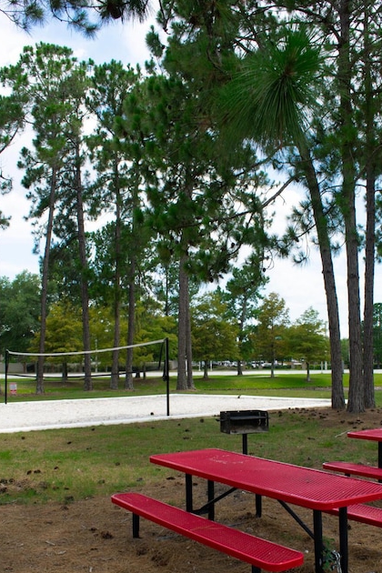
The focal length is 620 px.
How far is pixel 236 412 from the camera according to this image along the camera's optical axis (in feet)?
19.7

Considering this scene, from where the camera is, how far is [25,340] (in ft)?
161

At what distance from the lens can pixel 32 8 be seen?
18.2 ft

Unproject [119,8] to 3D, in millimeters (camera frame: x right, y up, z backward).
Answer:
(-559, 2189, -5151)

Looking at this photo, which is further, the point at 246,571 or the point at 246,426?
the point at 246,426

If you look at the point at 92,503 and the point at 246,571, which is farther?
the point at 92,503

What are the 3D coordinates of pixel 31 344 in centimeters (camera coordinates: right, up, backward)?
(-994, -364, -3932)

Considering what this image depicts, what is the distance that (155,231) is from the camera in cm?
927

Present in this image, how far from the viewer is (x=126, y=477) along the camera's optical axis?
680 centimetres

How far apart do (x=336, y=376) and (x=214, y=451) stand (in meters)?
8.78

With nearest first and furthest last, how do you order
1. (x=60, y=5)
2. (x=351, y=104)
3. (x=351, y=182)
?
(x=60, y=5) < (x=351, y=104) < (x=351, y=182)

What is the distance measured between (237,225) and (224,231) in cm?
29

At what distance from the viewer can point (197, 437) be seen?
32.6 feet

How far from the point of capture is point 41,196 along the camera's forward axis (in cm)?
3023

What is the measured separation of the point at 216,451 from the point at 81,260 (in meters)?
23.4

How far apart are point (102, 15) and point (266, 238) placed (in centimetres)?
593

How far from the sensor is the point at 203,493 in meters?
6.03

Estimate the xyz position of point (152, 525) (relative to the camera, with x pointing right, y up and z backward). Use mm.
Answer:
(-321, -1977, -5065)

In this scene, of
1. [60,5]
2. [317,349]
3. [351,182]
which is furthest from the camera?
[317,349]

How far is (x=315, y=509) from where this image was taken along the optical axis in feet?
11.2

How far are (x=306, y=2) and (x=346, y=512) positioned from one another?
7.78m

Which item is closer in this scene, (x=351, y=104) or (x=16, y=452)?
(x=351, y=104)

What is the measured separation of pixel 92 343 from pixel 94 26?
32.7 meters
